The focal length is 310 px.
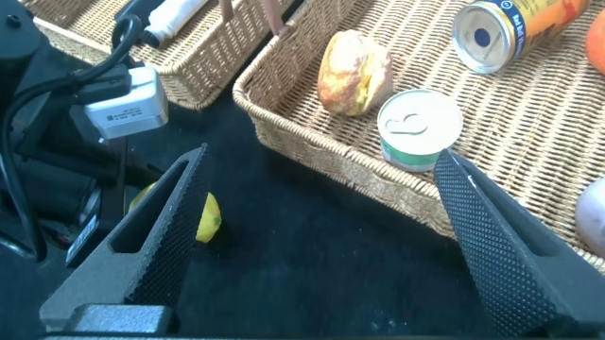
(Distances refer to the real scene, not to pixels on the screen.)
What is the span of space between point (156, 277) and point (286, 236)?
206 millimetres

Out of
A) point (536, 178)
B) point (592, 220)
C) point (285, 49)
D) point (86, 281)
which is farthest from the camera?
point (285, 49)

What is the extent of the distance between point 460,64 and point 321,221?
0.221m

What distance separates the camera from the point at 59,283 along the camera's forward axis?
312 millimetres

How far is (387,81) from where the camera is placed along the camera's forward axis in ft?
0.903

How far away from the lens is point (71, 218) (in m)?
0.204

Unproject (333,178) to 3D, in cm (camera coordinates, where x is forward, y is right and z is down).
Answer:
(29.8, 3.2, 0.6)

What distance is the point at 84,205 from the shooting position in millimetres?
205

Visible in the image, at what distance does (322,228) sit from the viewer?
27.8cm

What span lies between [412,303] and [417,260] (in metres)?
0.034

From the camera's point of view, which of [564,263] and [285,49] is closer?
[564,263]

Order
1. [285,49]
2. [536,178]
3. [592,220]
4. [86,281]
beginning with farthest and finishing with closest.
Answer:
1. [285,49]
2. [536,178]
3. [592,220]
4. [86,281]

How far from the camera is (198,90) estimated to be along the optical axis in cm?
36.3

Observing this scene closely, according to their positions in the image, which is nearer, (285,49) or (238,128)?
(285,49)

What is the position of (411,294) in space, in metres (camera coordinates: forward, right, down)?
(0.238, 0.087, 0.094)

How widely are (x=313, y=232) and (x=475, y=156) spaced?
0.528 ft

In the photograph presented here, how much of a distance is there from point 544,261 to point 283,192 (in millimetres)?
241

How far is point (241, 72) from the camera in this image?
0.394m

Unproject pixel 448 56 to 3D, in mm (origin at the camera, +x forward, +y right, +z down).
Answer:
(329, 160, -126)

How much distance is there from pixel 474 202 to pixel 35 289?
0.410 meters

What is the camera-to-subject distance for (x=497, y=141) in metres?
0.277

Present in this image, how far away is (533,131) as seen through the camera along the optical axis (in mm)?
272

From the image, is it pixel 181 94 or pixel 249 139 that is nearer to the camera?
pixel 249 139
